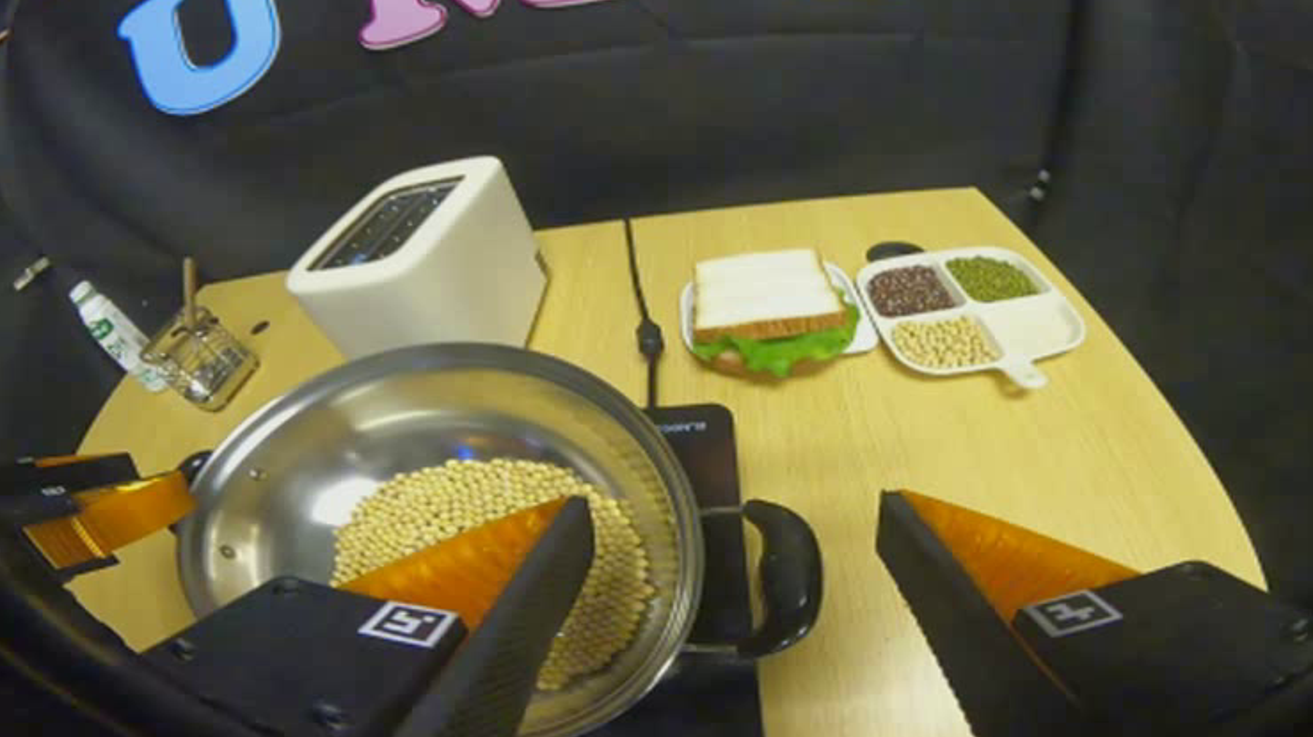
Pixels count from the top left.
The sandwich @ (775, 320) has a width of 4.4 in.
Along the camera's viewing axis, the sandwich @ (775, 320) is 14.0 in out.
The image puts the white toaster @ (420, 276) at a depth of 11.5 in.
